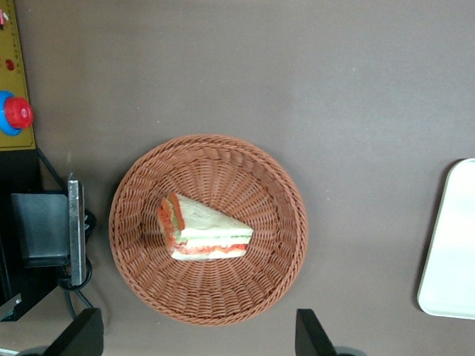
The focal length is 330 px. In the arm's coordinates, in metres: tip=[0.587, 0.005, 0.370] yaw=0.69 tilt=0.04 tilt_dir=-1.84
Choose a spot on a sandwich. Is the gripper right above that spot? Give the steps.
Sandwich: pixel (198, 232)
Going straight down, the gripper lands at: (224, 199)
Offset right in the image ≈ -0.029 m
Offset up in the image ≈ -0.026 m
Image right, in the arm's axes = (cos(yaw), sin(yaw)) = (cos(0.69), sin(0.69)) = (0.771, 0.637)
Image up, in the arm's axes = (-sin(yaw), cos(yaw)) = (-0.637, 0.771)
Move = offset right × image right + offset up × image up = -0.029 × (0.771, 0.637) + (-0.026) × (-0.637, 0.771) = (-0.006, -0.039) m
Target = tip + move = (0.587, 0.005) + (-0.006, -0.039) = (0.581, -0.034) m
Distance to move = √((-0.006)² + (-0.039)²) = 0.039 m
Lined up (within 0.02 m)? 0.039 ≥ 0.02, so no
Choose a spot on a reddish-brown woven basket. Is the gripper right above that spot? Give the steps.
Reddish-brown woven basket: pixel (220, 171)
Going straight down, the gripper lands at: (224, 199)
Offset right in the image ≈ -0.005 m
Offset up in the image ≈ 0.042 m
Image right, in the arm's axes = (cos(yaw), sin(yaw)) = (cos(0.69), sin(0.69)) = (0.771, 0.637)
Image up, in the arm's axes = (-sin(yaw), cos(yaw)) = (-0.637, 0.771)
Move = offset right × image right + offset up × image up = -0.005 × (0.771, 0.637) + 0.042 × (-0.637, 0.771) = (-0.031, 0.029) m
Target = tip + move = (0.587, 0.005) + (-0.031, 0.029) = (0.556, 0.034) m
Distance to move = √((-0.031)² + 0.029²) = 0.042 m
Lined up (within 0.02 m)? 0.042 ≥ 0.02, so no
